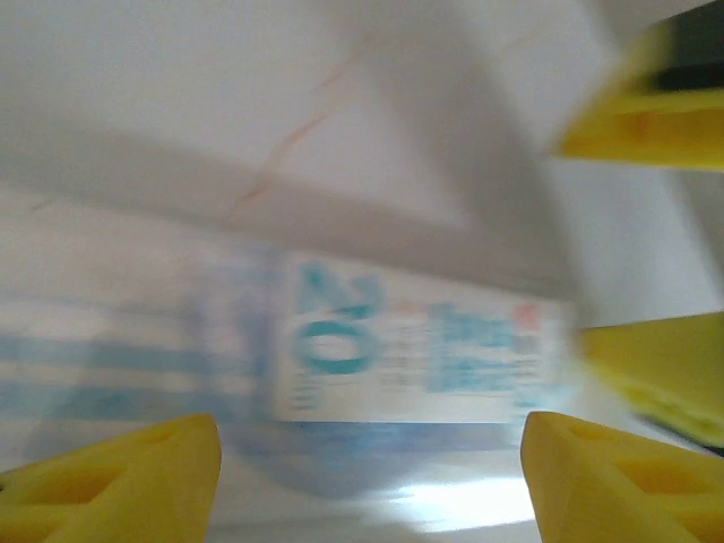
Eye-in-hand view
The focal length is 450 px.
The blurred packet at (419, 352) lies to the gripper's right.
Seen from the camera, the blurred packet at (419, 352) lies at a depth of fifteen centimetres.
